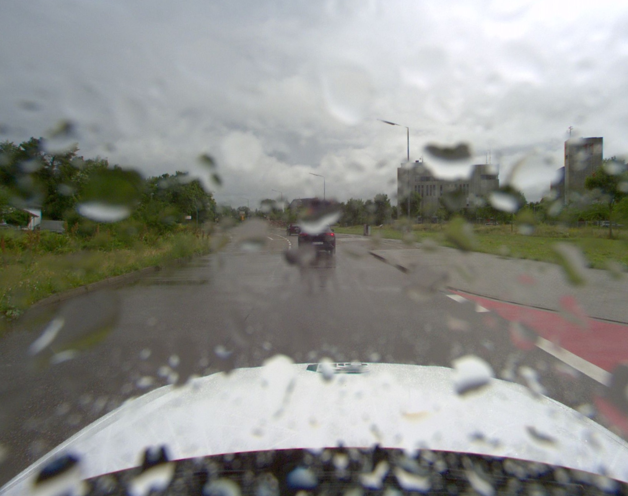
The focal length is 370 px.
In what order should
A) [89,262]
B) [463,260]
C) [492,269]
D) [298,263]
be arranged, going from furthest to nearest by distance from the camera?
[298,263]
[463,260]
[89,262]
[492,269]

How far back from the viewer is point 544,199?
241ft

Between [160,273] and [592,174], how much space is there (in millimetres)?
30916

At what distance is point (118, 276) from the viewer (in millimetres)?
10888

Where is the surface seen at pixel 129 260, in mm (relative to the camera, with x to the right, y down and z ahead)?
(-5846, 367, 12241)

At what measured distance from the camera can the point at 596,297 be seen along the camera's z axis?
6.67m

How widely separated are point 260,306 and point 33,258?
8.41 m

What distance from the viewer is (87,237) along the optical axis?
658 inches

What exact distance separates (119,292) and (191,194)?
52144mm

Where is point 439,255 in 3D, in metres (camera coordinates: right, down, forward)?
(5.13, 0.26, 14.86)

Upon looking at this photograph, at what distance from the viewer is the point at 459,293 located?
25.2ft

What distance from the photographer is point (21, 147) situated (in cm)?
7938

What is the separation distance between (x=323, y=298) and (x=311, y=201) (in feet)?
162

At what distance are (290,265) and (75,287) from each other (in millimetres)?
9021

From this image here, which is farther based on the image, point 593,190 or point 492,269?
point 593,190

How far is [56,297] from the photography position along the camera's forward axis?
8.14 m

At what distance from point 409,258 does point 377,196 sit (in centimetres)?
5881

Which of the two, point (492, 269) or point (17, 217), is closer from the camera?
point (492, 269)

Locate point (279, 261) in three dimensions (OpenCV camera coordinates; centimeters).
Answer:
(-145, 56, 1656)

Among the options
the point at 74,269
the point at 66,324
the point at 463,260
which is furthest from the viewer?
the point at 463,260

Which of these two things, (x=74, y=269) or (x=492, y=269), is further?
(x=492, y=269)

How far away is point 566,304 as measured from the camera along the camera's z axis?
6.30 m

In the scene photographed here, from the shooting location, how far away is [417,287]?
8.55 meters
